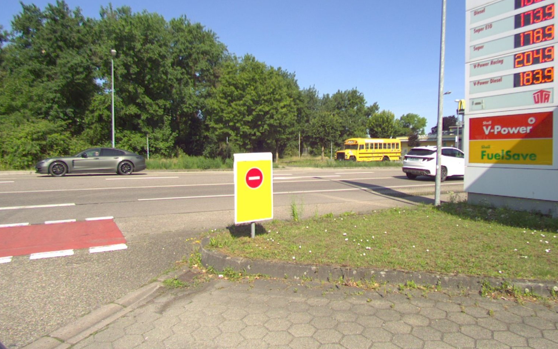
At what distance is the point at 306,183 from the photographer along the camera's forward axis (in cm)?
1519

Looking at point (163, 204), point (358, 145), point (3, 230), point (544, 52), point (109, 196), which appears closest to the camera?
point (3, 230)

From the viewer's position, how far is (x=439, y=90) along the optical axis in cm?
900

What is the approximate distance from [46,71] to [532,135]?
3723cm

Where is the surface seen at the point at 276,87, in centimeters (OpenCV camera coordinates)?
(-24, -743, 3188)

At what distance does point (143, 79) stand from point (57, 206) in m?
27.8

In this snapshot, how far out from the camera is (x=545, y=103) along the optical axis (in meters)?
7.27

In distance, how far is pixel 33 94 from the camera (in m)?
27.9

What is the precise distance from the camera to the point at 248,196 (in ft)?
36.2

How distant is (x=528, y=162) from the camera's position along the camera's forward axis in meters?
7.65

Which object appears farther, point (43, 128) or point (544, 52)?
point (43, 128)

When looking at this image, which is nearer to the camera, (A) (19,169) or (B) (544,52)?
(B) (544,52)

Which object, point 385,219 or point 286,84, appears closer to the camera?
point 385,219

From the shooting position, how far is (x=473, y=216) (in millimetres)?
7783

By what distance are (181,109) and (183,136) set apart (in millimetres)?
12824

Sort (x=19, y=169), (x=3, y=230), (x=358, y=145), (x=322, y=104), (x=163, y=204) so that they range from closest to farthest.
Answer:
(x=3, y=230)
(x=163, y=204)
(x=19, y=169)
(x=358, y=145)
(x=322, y=104)

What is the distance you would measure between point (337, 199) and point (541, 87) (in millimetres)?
5606

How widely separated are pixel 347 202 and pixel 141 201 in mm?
5577

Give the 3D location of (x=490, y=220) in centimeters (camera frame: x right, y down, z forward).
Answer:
(426, 90, 746)

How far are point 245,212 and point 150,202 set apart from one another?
2.72m

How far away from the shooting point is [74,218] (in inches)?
289

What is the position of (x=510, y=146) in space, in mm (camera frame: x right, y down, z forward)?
(5011, -596, 7953)

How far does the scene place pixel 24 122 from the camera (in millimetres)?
26668
